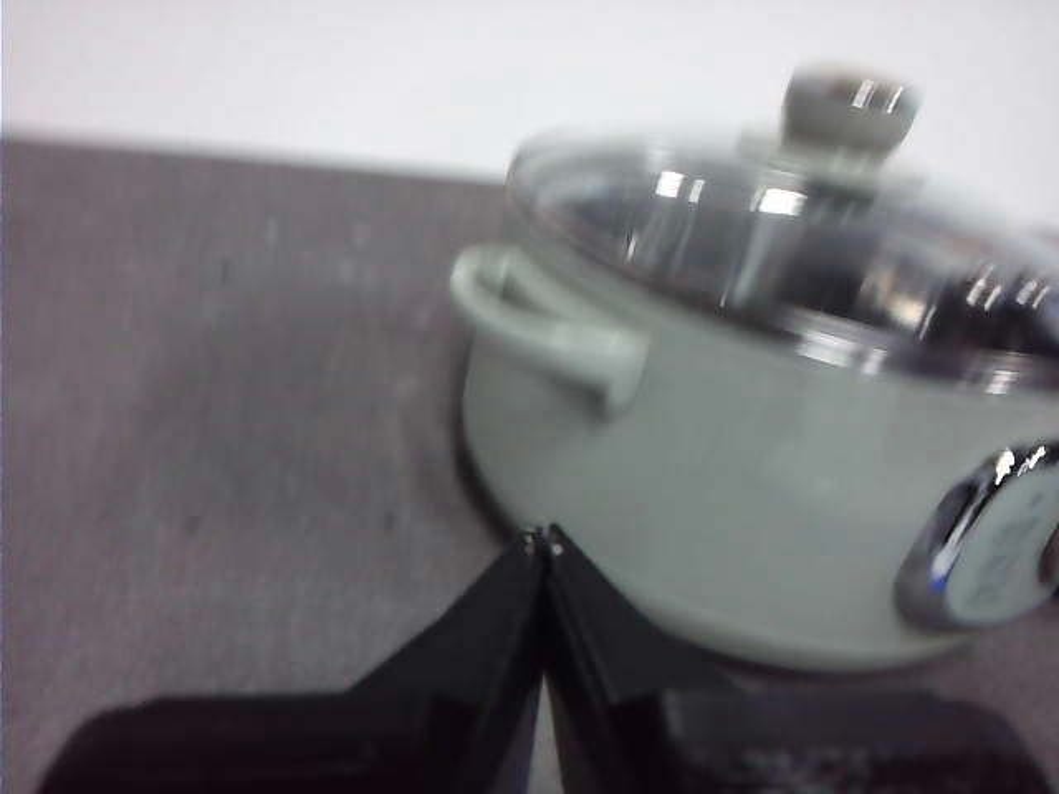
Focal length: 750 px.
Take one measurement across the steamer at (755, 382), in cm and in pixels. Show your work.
Physical size: about 18.9 cm
Edges: (755, 136), (755, 662)
Apparent size = 662 - 136 = 526 px
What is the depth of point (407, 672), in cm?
8.3
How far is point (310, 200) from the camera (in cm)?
61.2
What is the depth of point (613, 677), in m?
0.081
